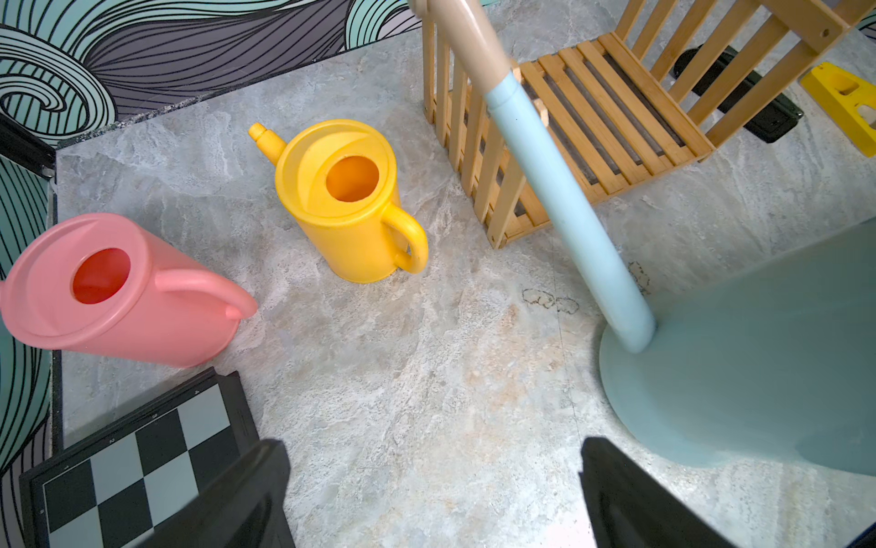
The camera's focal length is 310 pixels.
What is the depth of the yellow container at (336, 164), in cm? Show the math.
Physical span ≈ 8.3 cm
Edges: (295, 217), (396, 170)
Apparent span = √((396 − 295)² + (217 − 170)²) = 111 px
Distance from the camera = focal length × physical span ÷ apparent span = 310 × 8.3 ÷ 111 = 23.2 cm
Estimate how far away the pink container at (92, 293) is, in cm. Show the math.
Physical span ≈ 9.4 cm
Edges: (120, 357), (138, 225)
Apparent span = √((138 − 120)² + (357 − 225)²) = 133 px
Distance from the camera = focal length × physical span ÷ apparent span = 310 × 9.4 ÷ 133 = 21.9 cm
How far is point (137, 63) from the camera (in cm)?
39.3
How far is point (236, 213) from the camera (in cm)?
36.1
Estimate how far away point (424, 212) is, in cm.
35.9
